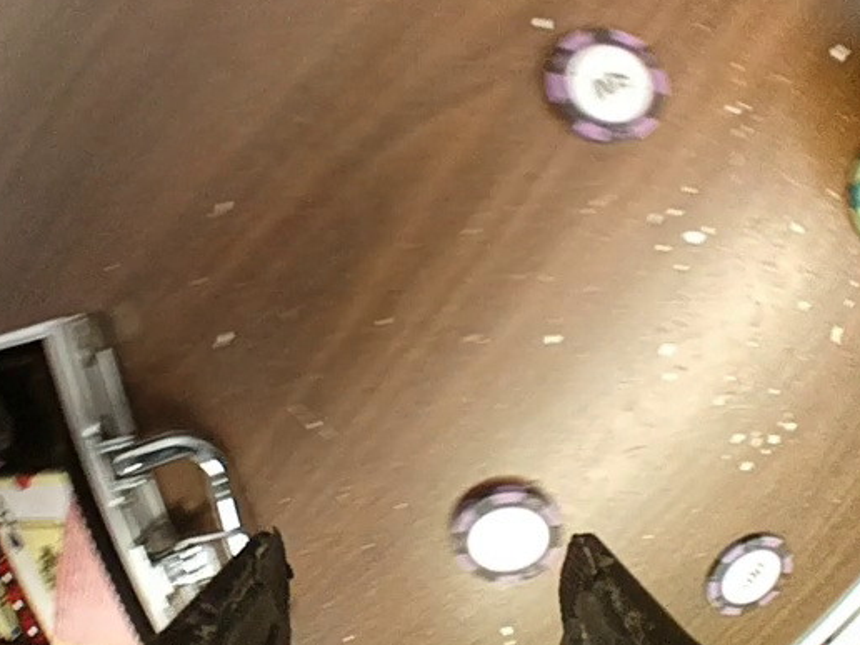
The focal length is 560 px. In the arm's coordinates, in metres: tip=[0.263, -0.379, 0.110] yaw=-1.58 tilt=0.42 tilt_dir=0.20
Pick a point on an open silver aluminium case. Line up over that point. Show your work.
Open silver aluminium case: at (84, 374)
Going straight down, the gripper lands at: (449, 421)
Gap right in the picture ≈ -0.130 m
Gap up in the picture ≈ 0.015 m
Picture right, in the arm's axes = (cos(yaw), sin(yaw)) = (cos(-1.58), sin(-1.58)) = (-0.009, -1.000)
Picture up, in the arm's axes = (-sin(yaw), cos(yaw)) = (1.000, -0.009)
Move = gap right × picture right + gap up × picture up = -0.130 × (-0.009, -1.000) + 0.015 × (1.000, -0.009) = (0.016, 0.130) m
Target = tip + move = (0.263, -0.379) + (0.016, 0.130) = (0.279, -0.249) m
Length of the move = √(0.016² + 0.130²) = 0.131 m
Lined up to begin with (within 0.02 m)? 0.131 ≥ 0.02, so no
